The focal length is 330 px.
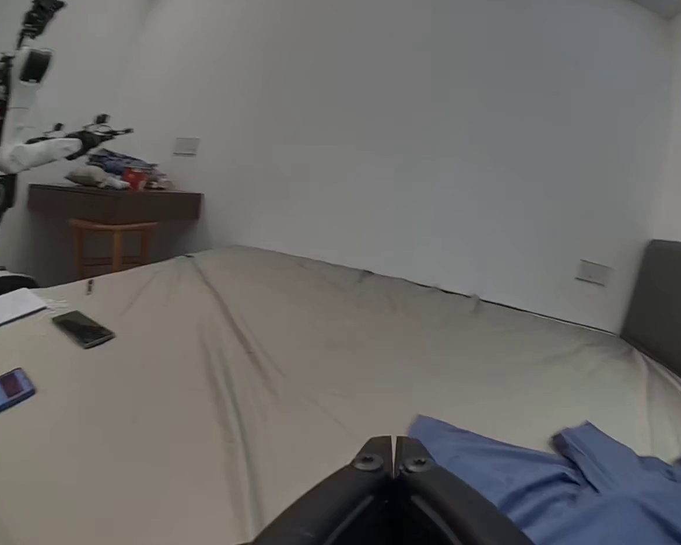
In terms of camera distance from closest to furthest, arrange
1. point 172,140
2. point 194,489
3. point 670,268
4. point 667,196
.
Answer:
point 194,489, point 670,268, point 667,196, point 172,140

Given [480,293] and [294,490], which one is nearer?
[294,490]

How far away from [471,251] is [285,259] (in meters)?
0.827

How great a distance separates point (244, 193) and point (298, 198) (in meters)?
0.304

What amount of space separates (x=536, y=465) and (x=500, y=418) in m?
0.131

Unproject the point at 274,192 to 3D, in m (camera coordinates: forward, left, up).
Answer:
(1.582, 0.327, 0.389)

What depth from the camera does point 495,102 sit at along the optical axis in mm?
1248

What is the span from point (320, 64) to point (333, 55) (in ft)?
0.253

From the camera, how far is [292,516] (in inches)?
2.43

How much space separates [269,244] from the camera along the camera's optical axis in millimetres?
1628

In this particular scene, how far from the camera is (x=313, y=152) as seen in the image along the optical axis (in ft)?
4.925

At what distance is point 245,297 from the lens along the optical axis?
909 millimetres

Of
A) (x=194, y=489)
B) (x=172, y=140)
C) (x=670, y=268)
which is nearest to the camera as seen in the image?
(x=194, y=489)

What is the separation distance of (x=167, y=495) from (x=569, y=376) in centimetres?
88.4

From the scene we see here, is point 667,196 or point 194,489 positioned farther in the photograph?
point 667,196

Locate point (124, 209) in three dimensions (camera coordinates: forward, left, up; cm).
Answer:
(121.0, 91.1, 27.0)

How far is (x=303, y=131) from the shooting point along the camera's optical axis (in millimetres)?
1500

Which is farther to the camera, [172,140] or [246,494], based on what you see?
[172,140]

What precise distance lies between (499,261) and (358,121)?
2.963 feet

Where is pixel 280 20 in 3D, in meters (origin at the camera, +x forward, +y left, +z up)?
(1.441, 0.369, 1.331)

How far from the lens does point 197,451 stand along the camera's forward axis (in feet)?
1.132

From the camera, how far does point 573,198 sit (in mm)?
1212

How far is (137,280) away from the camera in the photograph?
0.887m
